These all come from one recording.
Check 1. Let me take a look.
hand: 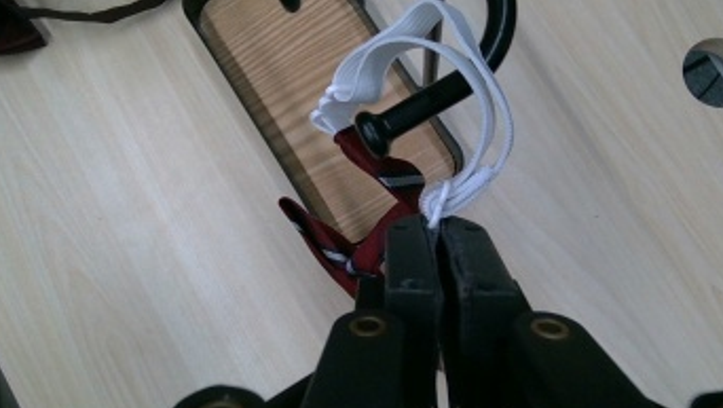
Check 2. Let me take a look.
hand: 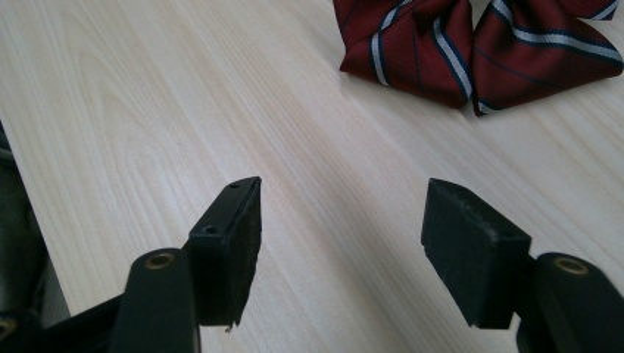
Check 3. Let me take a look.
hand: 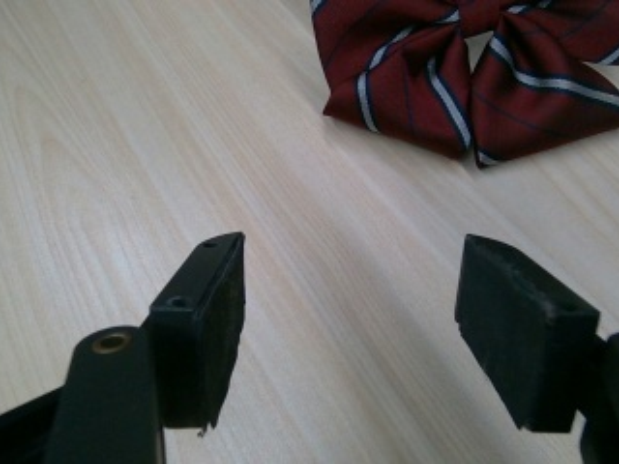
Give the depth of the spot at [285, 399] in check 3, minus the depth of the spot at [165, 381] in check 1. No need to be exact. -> -14 centimetres
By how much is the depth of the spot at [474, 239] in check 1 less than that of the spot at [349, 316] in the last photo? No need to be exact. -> 8 centimetres
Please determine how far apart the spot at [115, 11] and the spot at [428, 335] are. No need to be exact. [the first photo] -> roughly 35 centimetres
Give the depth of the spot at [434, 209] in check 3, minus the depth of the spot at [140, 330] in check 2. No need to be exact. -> 13 centimetres
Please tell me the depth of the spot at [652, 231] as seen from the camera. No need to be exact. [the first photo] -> roughly 30 centimetres
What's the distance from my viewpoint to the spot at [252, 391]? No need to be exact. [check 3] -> roughly 17 centimetres
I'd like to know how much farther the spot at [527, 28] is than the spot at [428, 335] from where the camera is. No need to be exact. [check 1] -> roughly 24 centimetres
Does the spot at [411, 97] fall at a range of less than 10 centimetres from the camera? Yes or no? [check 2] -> no
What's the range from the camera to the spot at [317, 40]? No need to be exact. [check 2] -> roughly 19 centimetres
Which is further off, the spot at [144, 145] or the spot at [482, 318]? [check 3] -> the spot at [144, 145]
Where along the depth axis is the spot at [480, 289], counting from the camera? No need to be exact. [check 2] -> roughly 7 centimetres
